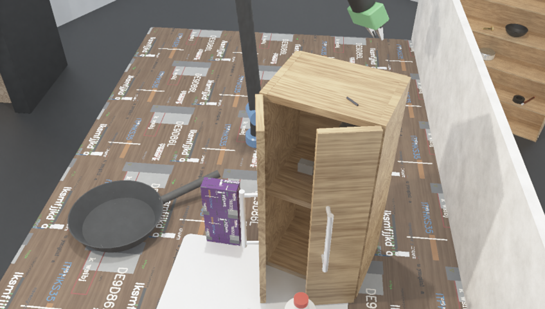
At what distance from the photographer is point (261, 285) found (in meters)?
1.17

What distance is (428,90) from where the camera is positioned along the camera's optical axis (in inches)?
69.60

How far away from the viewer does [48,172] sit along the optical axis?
264.5 cm

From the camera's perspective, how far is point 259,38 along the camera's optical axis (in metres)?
2.17

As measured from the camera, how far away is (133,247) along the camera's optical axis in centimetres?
133.6

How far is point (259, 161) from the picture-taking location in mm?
935

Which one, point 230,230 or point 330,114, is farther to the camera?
point 230,230

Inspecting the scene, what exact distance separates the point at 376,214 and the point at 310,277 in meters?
0.20

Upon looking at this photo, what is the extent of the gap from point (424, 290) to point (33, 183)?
202.7 centimetres

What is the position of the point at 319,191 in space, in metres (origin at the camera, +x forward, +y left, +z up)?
(0.973, -0.086, -0.068)

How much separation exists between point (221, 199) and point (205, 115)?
58.4 centimetres

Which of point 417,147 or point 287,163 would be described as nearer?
point 287,163

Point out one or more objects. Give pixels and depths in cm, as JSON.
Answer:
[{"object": "block", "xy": [306, 167], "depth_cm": 115.3}, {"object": "box", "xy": [221, 210], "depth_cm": 126.7}, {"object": "pan", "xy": [121, 213], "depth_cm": 142.1}]

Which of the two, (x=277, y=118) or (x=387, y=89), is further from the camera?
(x=277, y=118)

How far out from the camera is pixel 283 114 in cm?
109.2

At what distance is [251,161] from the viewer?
1.59 m

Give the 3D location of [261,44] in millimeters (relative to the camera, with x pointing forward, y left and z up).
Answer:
(2134, 45, 439)

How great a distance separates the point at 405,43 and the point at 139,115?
1.10 meters
